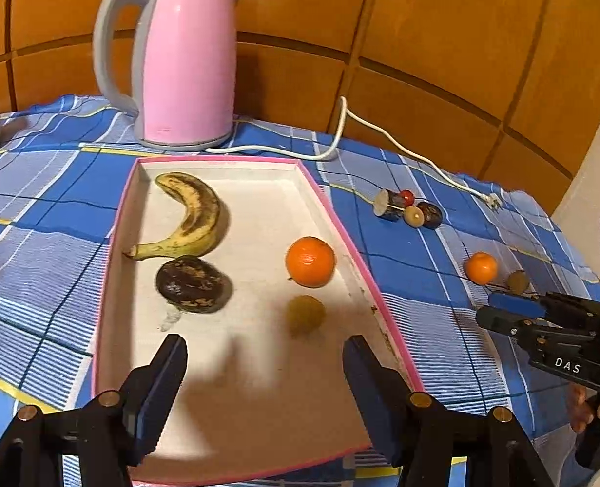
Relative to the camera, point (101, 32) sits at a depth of 21.4 centimeters.
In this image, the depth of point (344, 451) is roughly 12.7 centimeters.
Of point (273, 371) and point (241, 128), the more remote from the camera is point (241, 128).
